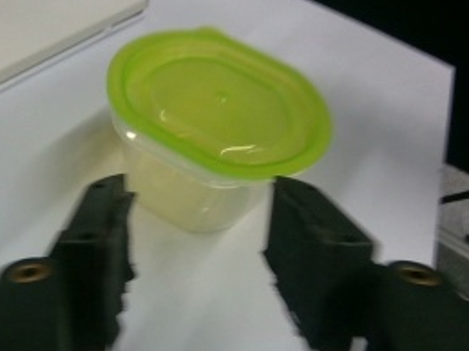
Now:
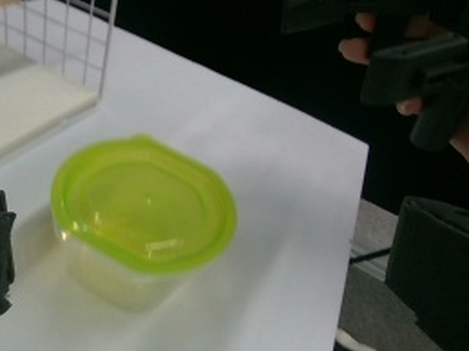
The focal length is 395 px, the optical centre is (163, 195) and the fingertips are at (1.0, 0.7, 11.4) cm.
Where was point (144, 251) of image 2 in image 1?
[221, 156]
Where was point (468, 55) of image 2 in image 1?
out of view
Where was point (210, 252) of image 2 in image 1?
[301, 160]
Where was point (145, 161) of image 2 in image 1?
[215, 58]
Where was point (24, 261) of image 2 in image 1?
[71, 175]
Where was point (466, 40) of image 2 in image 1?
out of view
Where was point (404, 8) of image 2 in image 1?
out of view
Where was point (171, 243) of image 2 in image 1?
[250, 149]
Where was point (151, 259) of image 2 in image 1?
[233, 162]
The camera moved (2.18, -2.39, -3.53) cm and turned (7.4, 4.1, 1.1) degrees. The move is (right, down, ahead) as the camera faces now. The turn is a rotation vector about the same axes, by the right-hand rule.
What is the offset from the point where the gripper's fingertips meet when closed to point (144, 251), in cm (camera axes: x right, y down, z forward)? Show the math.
Match in image 1: (221, 156)
Lens distortion: small
With the camera's turn undone = (221, 156) rotated by (-7.4, -4.1, -1.1) degrees = (192, 206)
Parallax in x = 192 - 144 = 48 px
Pixels from centre = 192 - 163 = 29 px
Depth = (focal length · move right - pixels from centre · move ahead) / parallax = (395 · 2.18 - 29 · (-3.53)) / 48 = (861.1 - (-102.37)) / 48 = 963.47 / 48 = 20.1 cm
Right of the camera = (x - centre x) · depth / focal length = (144 - 163) · 20.1 / 395 = -1.0 cm
Down from the camera = (y - centre y) · depth / focal length = (251 - 195) · 20.1 / 395 = 2.8 cm
From the fingertips = (right, down, depth) - fingertips = (-1.0, 2.8, 20.1) - (1.0, 0.7, 11.4) = (-2.0, 2.1, 8.7) cm
Is that point where the fingertips would close? no
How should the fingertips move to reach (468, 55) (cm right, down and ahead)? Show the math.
Match in image 1: out of view, so can't triangulate
Estimated depth ≈ 16.5 cm
Right of the camera ≈ 12.9 cm
Down from the camera ≈ -6.0 cm
From the fingertips = (right, down, depth) - fingertips = (12.9, -6.0, 16.5) - (1.0, 0.7, 11.4) = (11.9, -6.7, 5.1) cm
Is that point where the fingertips would close? no
